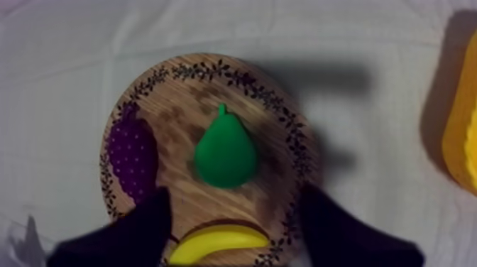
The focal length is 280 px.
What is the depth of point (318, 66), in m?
0.294
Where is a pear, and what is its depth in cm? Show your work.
Position in the image: (226, 160)
Edge pixels: (211, 184), (244, 127)
Span in pixels = sqrt((244 - 211)^2 + (184 - 127)^2) = 66 px
Real span ≈ 6.8 cm
Distance from the camera = focal length * real span / span in pixels = 280 * 6.8 / 66 = 28.8 cm
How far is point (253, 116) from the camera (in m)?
0.306
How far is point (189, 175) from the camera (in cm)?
33.4
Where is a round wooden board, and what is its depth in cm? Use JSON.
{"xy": [177, 91], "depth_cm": 33.2}
